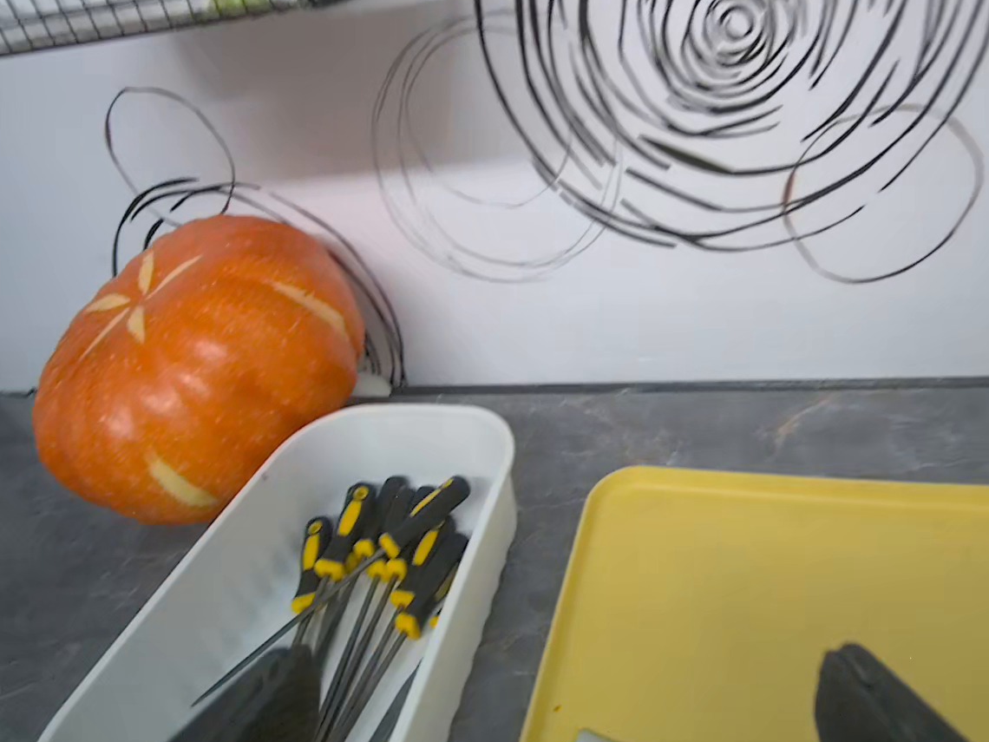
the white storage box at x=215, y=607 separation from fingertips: 31.6 centimeters
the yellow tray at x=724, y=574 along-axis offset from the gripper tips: 17.3 centimeters
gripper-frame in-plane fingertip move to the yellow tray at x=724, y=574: 8.6 centimeters to the right / 16.4 centimeters down
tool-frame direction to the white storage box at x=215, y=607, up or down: down
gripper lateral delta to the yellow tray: 8.6 centimeters to the right
